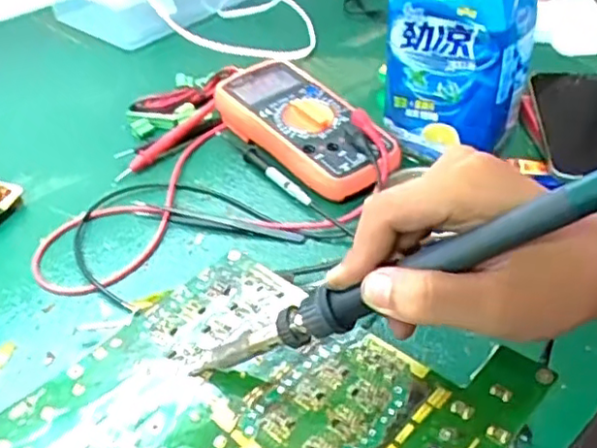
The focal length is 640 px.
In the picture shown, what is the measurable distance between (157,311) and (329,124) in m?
0.229

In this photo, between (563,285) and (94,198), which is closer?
(563,285)

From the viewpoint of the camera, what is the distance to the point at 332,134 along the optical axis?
50.7cm

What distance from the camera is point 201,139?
1.902 ft

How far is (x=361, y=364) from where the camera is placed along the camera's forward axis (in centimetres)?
31.4

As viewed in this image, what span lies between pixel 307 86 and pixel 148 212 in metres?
0.178

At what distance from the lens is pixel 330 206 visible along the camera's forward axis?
0.495 m

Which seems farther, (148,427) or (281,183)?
(281,183)

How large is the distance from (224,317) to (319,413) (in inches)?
3.31

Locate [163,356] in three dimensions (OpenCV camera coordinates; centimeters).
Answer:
(-7.1, 7.0, 33.8)

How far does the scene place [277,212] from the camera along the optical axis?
19.45 inches

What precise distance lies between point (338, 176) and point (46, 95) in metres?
0.415

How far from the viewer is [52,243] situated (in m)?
0.479

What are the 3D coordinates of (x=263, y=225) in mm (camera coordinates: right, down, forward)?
(-27, 1, 480)

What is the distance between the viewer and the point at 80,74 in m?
0.727

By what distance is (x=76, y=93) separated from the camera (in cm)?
71.5

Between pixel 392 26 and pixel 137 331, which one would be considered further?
pixel 392 26

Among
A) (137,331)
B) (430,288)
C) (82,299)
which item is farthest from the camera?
(82,299)

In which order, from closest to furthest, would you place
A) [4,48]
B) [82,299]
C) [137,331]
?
1. [137,331]
2. [82,299]
3. [4,48]

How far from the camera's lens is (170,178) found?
52.9 centimetres

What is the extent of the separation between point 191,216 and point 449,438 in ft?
0.929

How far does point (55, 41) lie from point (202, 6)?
0.188 meters

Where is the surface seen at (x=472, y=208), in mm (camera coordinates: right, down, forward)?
(68, -6, 248)
